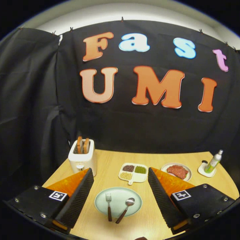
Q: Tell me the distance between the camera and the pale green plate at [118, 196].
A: about 38.7 cm
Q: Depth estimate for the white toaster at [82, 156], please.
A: about 47.7 cm
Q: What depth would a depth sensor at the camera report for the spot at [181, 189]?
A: about 7.0 cm
